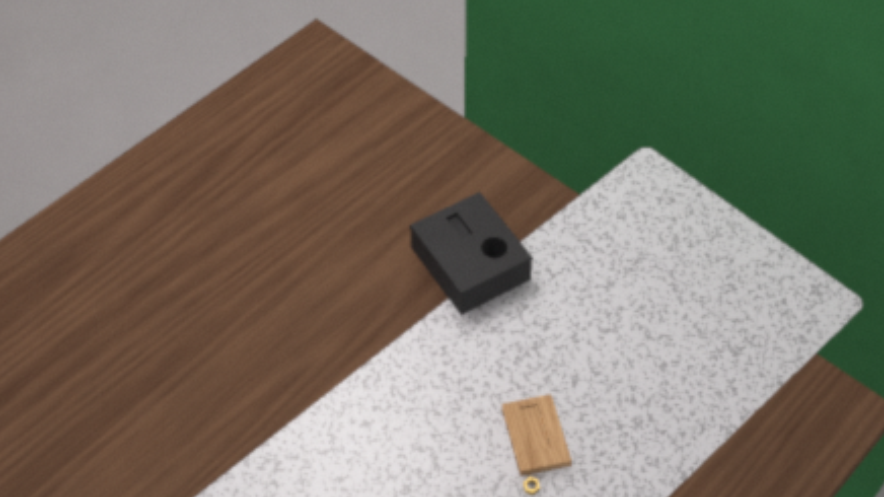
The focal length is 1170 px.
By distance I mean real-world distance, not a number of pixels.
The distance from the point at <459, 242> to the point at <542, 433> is 20.3 cm.
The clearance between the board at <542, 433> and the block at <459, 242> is 10.7 cm.
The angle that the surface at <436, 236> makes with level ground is 1 degree.
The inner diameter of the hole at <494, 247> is 2.5 cm.
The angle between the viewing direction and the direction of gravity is 37 degrees.
